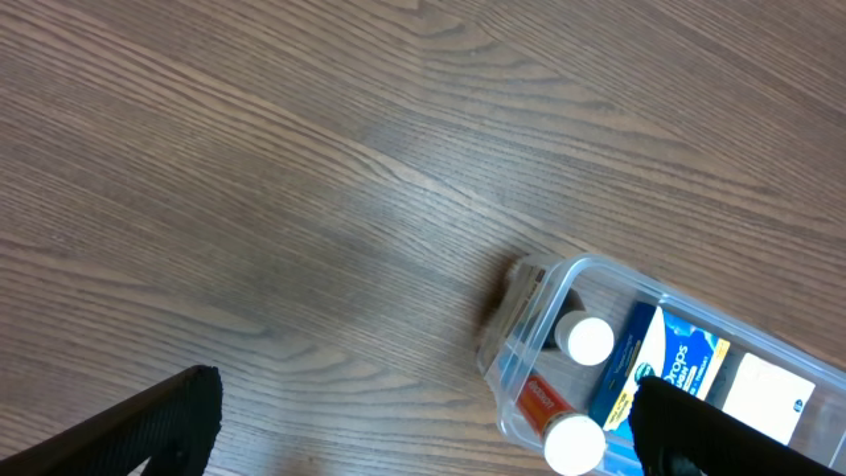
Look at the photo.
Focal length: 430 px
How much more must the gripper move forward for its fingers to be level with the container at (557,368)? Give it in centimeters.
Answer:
Approximately 22.1 centimeters.
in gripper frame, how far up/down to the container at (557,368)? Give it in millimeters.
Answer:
Down: 197 millimeters.
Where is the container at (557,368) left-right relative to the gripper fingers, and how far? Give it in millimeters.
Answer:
Right: 117 millimeters.
